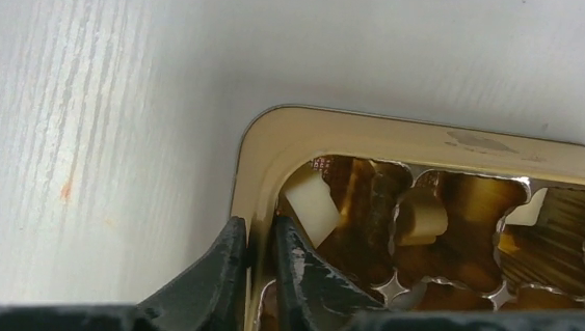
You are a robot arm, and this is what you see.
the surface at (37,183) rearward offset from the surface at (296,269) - 6.7 centimeters
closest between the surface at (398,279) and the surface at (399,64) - The surface at (398,279)
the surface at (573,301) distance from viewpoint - 17.9 centimeters
